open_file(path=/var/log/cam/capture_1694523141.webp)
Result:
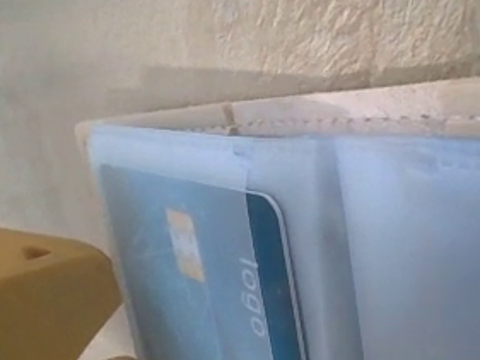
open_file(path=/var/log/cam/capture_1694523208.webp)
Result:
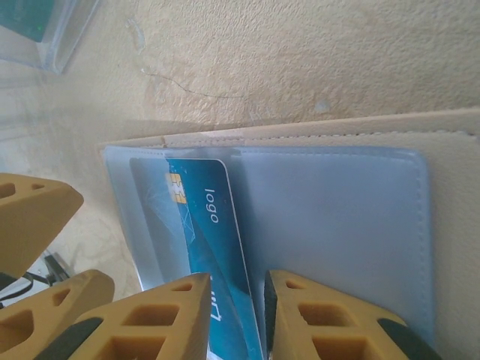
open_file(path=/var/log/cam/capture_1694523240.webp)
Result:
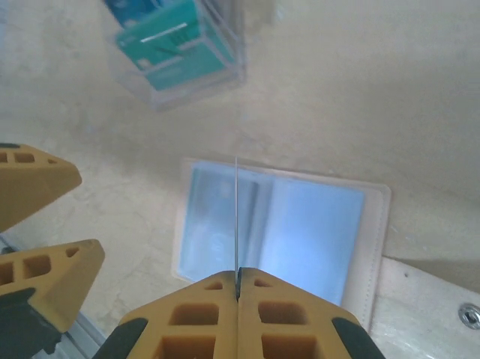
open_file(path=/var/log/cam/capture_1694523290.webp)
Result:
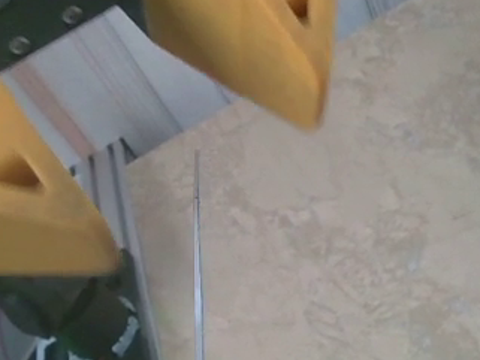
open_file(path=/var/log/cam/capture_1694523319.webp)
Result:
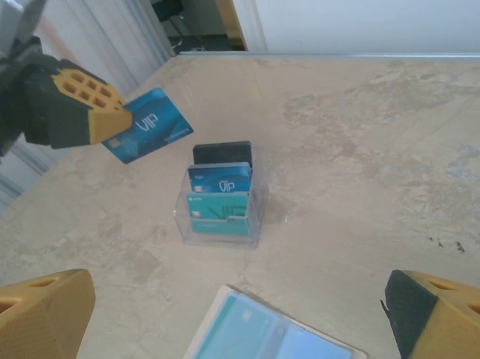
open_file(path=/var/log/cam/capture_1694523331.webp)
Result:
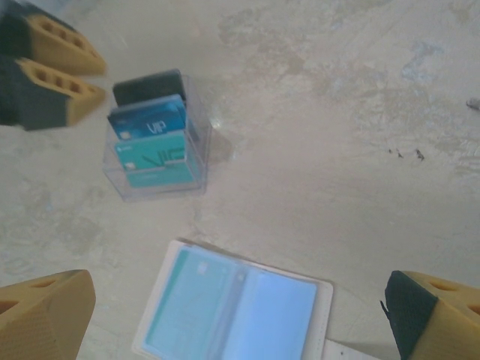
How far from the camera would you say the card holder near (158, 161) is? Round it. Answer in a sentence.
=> Looking through the camera, the card holder near (158, 161) is about 32cm away.
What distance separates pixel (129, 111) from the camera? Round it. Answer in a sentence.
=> Seen from the camera, pixel (129, 111) lies at a depth of 32cm.
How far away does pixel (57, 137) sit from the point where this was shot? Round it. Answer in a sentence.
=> The depth of pixel (57, 137) is 45cm.
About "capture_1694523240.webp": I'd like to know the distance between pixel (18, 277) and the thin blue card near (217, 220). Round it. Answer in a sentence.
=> Taking depth into account, pixel (18, 277) and the thin blue card near (217, 220) are 13cm apart.
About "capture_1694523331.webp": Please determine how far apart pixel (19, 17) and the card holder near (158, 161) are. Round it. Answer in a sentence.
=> The card holder near (158, 161) lies at a distance from pixel (19, 17) of about 17cm.
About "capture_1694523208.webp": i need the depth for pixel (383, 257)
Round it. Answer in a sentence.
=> In camera coordinates, pixel (383, 257) has a depth of 7cm.
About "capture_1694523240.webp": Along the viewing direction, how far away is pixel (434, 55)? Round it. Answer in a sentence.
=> Looking through the camera, pixel (434, 55) is about 16cm away.
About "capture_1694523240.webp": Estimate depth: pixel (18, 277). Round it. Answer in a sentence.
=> The depth of pixel (18, 277) is 12cm.
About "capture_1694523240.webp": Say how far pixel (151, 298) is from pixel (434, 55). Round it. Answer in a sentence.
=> A straight line from pixel (151, 298) to pixel (434, 55) would be 29cm long.
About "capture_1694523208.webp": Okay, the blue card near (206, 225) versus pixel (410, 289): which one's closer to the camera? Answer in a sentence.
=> Checking the blue card near (206, 225) against pixel (410, 289), the one with less depth is pixel (410, 289).
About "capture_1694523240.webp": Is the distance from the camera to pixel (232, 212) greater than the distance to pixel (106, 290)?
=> no
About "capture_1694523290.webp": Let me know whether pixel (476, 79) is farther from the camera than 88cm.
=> no
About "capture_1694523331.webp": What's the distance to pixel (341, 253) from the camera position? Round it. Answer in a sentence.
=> The camera sees pixel (341, 253) at a depth of 25cm.
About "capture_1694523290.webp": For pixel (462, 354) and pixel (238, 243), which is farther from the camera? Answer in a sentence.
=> Of the two, pixel (462, 354) and pixel (238, 243), the farther is pixel (238, 243).
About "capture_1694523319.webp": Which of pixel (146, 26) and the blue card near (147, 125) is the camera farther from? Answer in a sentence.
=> As for pixel (146, 26) and the blue card near (147, 125), the farther away is pixel (146, 26).
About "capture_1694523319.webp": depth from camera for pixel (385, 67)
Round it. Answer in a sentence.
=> From the lens, pixel (385, 67) is about 51cm away.
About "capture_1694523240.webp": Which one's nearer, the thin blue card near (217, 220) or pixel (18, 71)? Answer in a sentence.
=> Comparing the thin blue card near (217, 220) and pixel (18, 71), the smaller distance from the camera belongs to the thin blue card near (217, 220).
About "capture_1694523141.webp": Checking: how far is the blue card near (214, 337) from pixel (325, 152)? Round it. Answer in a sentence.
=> The blue card near (214, 337) and pixel (325, 152) sit about 4cm from each other.
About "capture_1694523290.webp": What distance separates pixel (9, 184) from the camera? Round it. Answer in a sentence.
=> Pixel (9, 184) sits 8cm from the camera.
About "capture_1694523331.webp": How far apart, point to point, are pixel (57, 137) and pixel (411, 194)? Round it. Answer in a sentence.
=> The estimated distance from pixel (411, 194) to pixel (57, 137) is 48cm.
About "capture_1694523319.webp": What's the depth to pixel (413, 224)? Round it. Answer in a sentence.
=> The scene depth at pixel (413, 224) is 32cm.
